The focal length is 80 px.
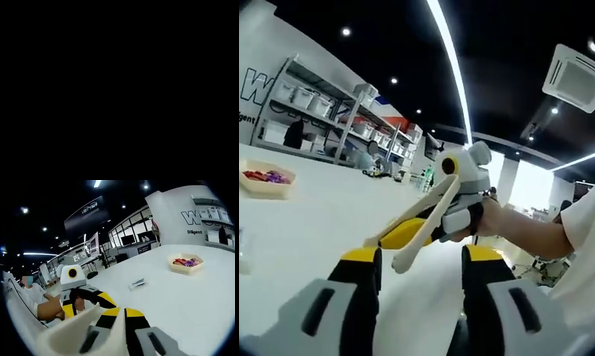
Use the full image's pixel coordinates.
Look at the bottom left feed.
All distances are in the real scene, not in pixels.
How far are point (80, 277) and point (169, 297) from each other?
0.248 metres

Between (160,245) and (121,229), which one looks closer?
(160,245)

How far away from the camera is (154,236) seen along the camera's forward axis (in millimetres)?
2379

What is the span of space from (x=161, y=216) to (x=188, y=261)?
260.7cm

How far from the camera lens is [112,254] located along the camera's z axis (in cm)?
455.5

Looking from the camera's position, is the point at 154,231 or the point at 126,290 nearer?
the point at 126,290

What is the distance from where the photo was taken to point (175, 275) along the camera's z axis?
0.263 m

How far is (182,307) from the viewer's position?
0.435 feet

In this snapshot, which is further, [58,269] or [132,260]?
[132,260]

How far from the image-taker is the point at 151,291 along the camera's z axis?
23.6cm

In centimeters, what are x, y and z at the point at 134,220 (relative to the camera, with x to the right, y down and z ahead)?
(71.2, -291.7, 359.9)

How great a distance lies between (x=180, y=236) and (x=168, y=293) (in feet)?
8.688

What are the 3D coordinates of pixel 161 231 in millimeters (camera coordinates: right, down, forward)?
(1337, -1411, 2099)

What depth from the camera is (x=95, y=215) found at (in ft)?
1.928

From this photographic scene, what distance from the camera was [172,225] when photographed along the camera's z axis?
1.757m

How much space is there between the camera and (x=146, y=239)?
7.338 ft

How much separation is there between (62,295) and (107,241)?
8.688ft

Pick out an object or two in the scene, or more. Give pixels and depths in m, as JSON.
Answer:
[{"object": "packet", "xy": [137, 284], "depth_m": 0.300}]
